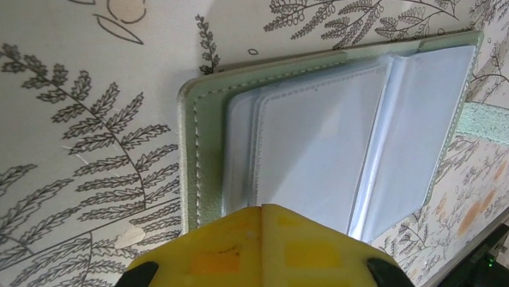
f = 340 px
<question>Does the card holder at (326, 120) appear on the right-hand side relative to the gripper?</question>
<answer>Yes.</answer>
<question>What's the approach-axis offset to the card holder at (326, 120) from the fingertips, in centimeters?</question>
<answer>Depth-wise, along the approach, the card holder at (326, 120) lies in front of the fingers by 2.2 cm.</answer>
<question>Looking through the gripper camera, what's the vertical distance between the gripper's aim line and the card holder at (326, 120), in centimeters?</question>
<answer>The tool-frame vertical offset from the gripper line to the card holder at (326, 120) comes out to 2.1 cm up.</answer>
